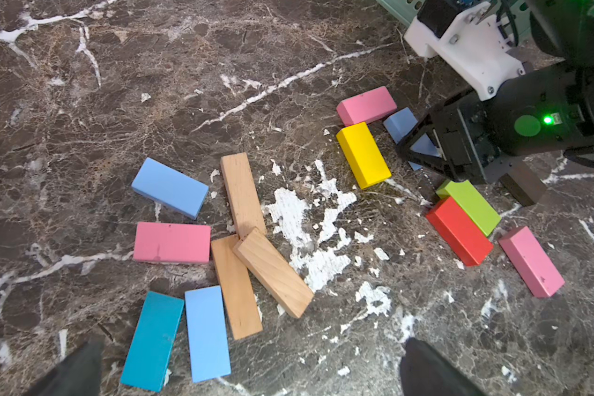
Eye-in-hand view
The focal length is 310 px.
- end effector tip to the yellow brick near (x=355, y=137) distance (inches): 10.4
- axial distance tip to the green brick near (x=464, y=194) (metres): 0.219
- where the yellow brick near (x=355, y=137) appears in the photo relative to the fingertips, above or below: above
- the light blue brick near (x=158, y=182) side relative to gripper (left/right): left
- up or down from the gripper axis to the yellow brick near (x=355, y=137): down
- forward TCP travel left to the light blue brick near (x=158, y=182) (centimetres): 18.1
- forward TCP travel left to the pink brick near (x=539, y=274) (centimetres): 17.5
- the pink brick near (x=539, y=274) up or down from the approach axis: down
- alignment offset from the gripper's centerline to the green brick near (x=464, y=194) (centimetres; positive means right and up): (+21.8, -7.2)
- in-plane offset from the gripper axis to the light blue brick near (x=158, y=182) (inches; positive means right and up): (-3.2, -1.5)
